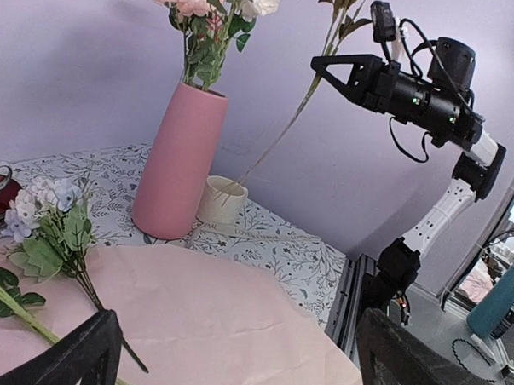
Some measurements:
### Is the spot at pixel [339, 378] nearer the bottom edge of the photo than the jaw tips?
yes

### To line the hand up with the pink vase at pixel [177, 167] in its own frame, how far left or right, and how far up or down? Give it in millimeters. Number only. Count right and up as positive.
-99, -87

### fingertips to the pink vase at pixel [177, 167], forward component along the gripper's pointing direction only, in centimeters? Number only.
36.2

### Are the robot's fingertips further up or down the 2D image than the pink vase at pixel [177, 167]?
down

